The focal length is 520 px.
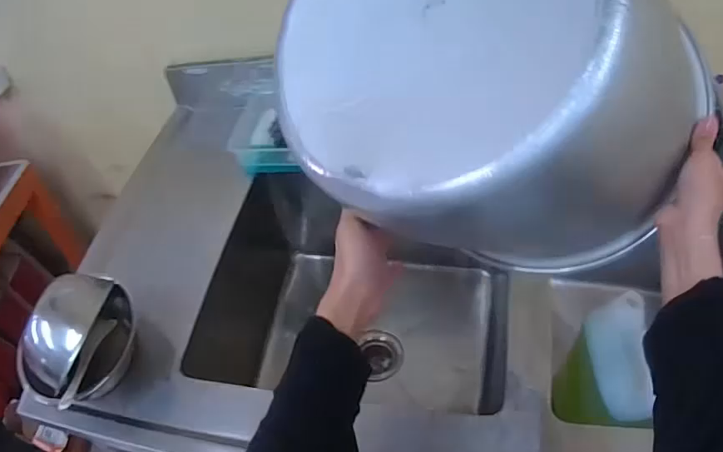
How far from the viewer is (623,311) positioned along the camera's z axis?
65.1cm

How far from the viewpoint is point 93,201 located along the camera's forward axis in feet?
4.832

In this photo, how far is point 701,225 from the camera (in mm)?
339

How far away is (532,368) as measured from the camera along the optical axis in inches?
24.44

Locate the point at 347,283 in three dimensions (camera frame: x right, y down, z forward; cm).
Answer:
(-1.2, 4.6, 41.5)

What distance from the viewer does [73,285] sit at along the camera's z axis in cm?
63.9

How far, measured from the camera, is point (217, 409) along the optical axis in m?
0.676

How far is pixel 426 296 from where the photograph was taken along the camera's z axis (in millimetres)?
1040

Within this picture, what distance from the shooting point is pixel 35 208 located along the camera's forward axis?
3.755ft

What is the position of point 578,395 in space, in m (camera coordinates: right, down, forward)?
(0.347, 0.260, 0.734)

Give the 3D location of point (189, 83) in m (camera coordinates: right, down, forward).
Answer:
(-0.355, -0.306, 1.006)

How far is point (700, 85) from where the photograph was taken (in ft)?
1.268
